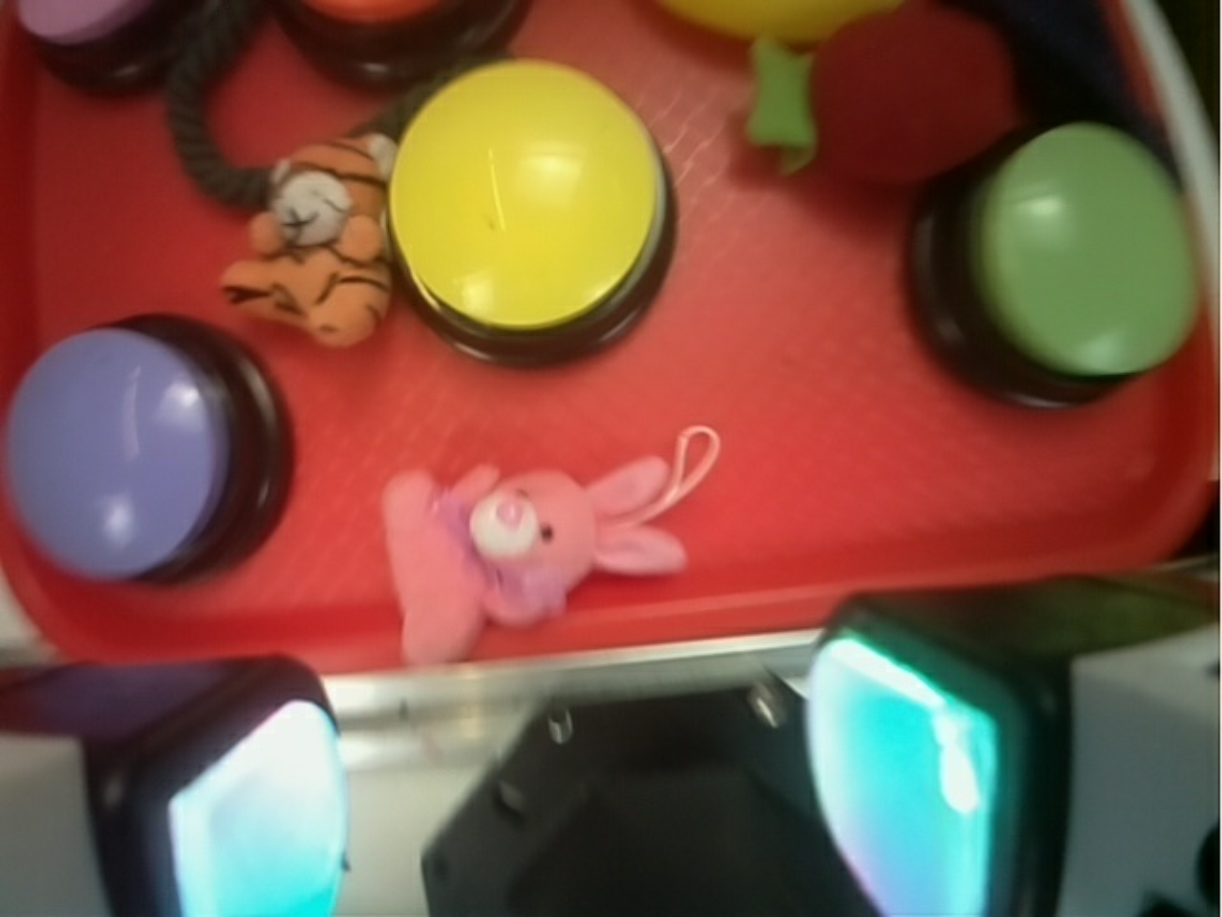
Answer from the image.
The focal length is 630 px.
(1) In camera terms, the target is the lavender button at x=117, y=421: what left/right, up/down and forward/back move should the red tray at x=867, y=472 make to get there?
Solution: 22.2 centimetres left, 1.5 centimetres up, 2.4 centimetres back.
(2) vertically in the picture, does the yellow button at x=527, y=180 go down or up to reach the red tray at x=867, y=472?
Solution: Down.
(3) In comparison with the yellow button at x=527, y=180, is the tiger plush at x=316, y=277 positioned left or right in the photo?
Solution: Left.
